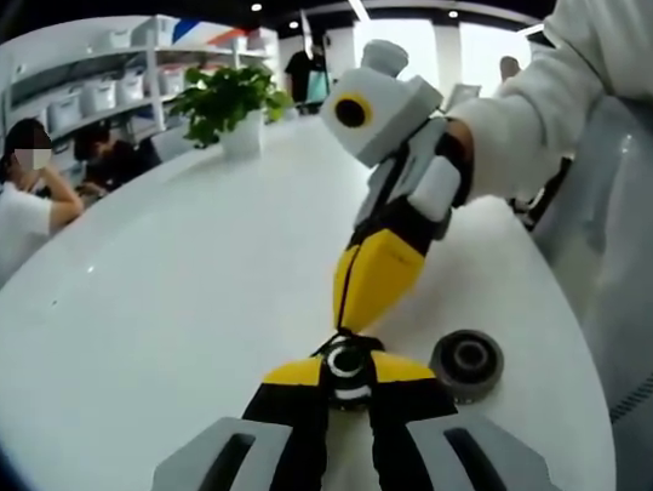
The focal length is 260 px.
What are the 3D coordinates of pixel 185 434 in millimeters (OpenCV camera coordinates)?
(-82, 108, 101)

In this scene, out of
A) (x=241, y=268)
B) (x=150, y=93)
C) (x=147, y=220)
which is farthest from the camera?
(x=150, y=93)

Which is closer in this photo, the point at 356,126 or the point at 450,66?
the point at 356,126

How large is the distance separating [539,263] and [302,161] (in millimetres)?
482

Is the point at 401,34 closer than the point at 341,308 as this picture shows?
No

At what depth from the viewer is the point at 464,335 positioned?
0.12 metres

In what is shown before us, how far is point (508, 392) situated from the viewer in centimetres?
10.0

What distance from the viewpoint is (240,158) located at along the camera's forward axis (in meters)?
0.68

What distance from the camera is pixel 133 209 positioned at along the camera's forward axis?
0.46 m

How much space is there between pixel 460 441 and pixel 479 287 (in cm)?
15.2

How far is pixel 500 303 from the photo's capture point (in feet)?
0.51

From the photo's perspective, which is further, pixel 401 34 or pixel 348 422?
pixel 401 34

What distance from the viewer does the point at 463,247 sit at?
0.22 metres

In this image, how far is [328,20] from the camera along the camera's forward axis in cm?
359.4

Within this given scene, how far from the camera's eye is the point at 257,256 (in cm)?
24.7

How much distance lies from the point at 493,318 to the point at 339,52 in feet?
17.87

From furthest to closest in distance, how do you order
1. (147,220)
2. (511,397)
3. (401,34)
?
(401,34)
(147,220)
(511,397)

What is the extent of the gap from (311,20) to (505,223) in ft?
18.35

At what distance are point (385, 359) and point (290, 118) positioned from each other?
1774 mm

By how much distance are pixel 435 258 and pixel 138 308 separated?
281 mm

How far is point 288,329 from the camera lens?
6.60 inches

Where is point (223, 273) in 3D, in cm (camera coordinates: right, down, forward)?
(-9.7, 2.7, 22.9)

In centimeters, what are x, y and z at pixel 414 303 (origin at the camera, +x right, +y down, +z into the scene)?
(6.2, 4.2, 17.2)
